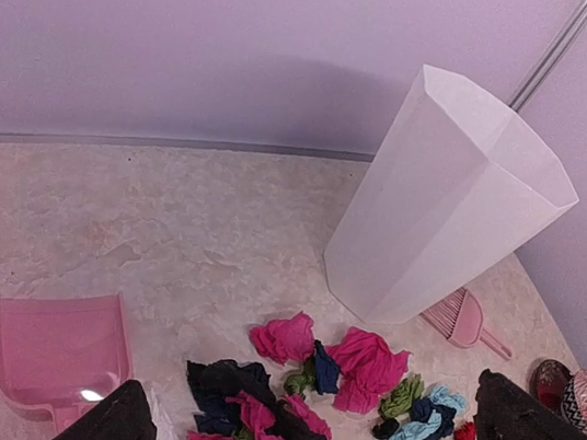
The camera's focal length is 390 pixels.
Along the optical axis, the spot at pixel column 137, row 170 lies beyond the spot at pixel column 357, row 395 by 4.5 inches.
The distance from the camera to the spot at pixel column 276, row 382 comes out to 15.7 inches.
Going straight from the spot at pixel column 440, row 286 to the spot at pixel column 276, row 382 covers 8.4 inches.
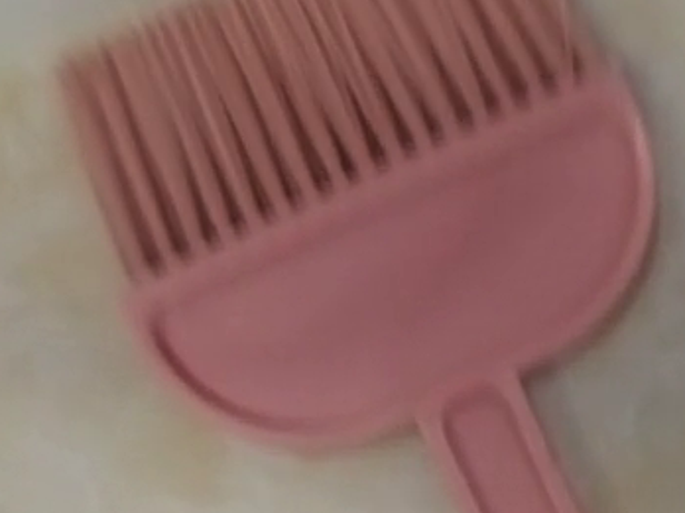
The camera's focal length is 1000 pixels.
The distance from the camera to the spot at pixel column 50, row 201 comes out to 9.2 inches.
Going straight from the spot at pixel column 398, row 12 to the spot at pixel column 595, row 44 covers 1.8 inches.
